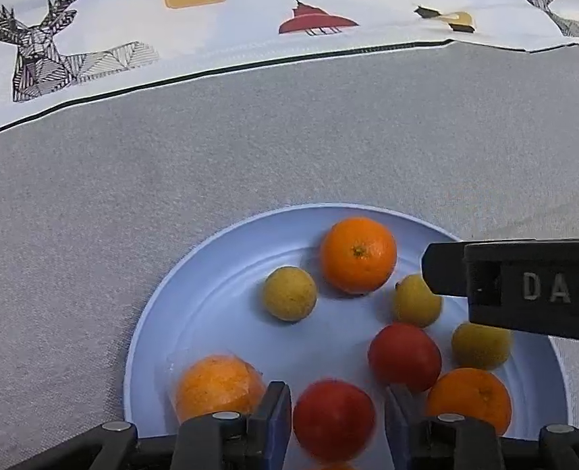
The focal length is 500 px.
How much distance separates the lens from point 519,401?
21.7 cm

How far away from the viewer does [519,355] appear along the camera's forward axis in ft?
0.753

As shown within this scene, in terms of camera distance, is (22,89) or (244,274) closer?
(244,274)

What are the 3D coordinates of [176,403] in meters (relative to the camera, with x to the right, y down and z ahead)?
(-0.046, 0.066, 0.189)

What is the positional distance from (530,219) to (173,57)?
0.993 feet

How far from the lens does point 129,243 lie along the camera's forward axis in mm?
270

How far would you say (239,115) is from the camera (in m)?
0.348

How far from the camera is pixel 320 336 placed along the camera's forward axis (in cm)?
24.0

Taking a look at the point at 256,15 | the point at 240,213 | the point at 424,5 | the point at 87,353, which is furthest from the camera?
the point at 424,5

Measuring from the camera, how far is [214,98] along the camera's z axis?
0.359 meters

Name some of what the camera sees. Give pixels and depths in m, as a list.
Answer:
- pale blue plate [199, 308]: 0.238 m
- round red fruit [334, 421]: 0.143 m

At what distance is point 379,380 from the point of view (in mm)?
220

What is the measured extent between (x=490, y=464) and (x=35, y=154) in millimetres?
326

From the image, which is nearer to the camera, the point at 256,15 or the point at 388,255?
the point at 388,255

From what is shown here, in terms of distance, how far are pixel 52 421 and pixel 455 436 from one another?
18.4cm

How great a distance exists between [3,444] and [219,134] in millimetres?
232

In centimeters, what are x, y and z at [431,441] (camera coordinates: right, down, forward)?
(3.0, 4.4, 9.8)

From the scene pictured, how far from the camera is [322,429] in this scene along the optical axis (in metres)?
0.143
